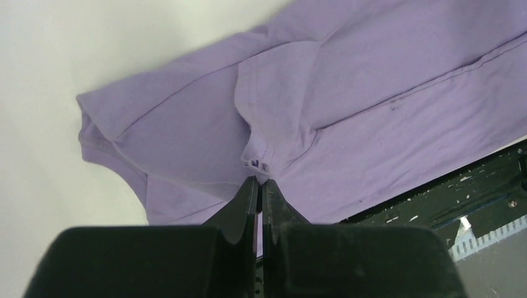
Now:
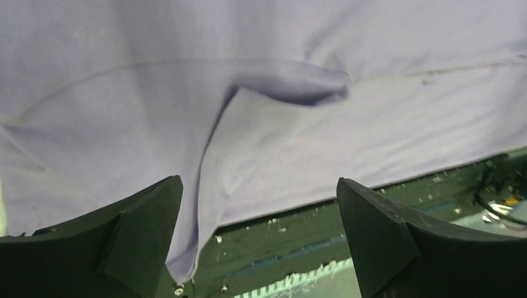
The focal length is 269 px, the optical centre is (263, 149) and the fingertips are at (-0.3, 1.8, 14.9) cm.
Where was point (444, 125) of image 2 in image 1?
[434, 132]
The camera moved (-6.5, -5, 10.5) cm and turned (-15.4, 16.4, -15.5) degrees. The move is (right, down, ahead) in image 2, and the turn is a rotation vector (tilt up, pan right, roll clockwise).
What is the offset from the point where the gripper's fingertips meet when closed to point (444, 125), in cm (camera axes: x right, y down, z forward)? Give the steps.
In image 1: (434, 132)
Lens distortion: small
Without the rotation = (434, 132) rotated by (15.4, -16.4, 15.5) degrees = (352, 97)
Disparity in x = 352 - 444 = -92 px
Pixels from centre = 352 - 263 = 89 px
Depth = (focal length * move right - pixels from centre * move ahead) / disparity = (269 * (-6.5) - 89 * 10.5) / (-92) = (-1748.5 - 934.5) / (-92) = -2683 / (-92) = 29.2 cm
Right of the camera ≈ 19.9 cm
Down from the camera ≈ -2.6 cm
From the fingertips = (right, down, depth) - fingertips = (19.9, -2.6, 29.2) - (-0.3, 1.8, 14.9) = (20.2, -4.4, 14.3) cm
Between the fingers? no
